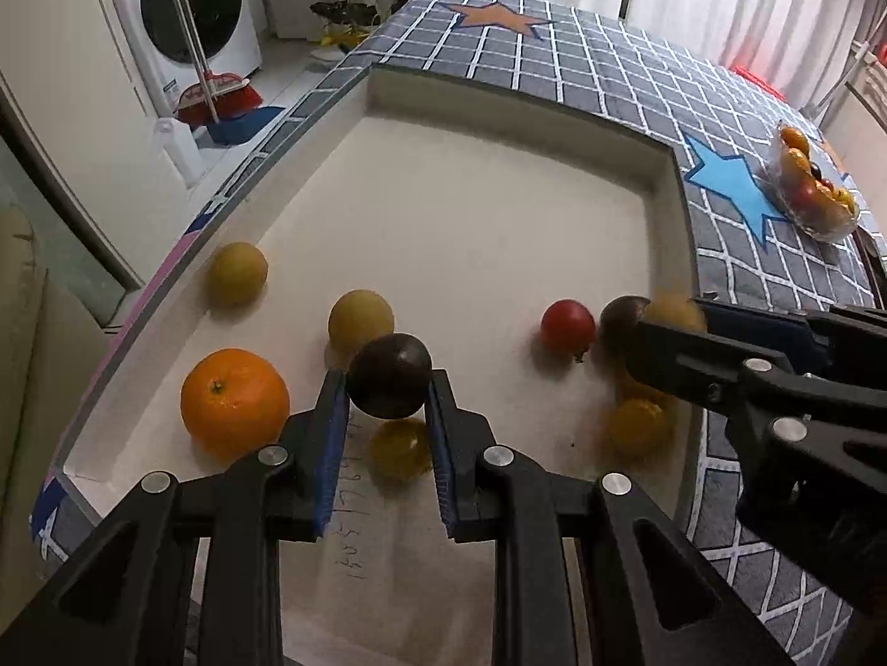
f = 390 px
<question>Suppose the red fruit at (566, 324) leans over sideways onto the dark fruit at (391, 369). Which side of the red fruit at (566, 324) should be propped, left or right, camera's view?</question>
<answer>Left.</answer>
<question>Starting your eye at the dark fruit at (391, 369) in the image and moving it to the orange at (234, 398), does your gaze move right or left?</question>
<answer>Left.</answer>
<question>If you trim the photo inward from its left edge, which gets cut off first, the red fruit at (566, 324) or the orange at (234, 398)?</question>
<answer>The orange.</answer>
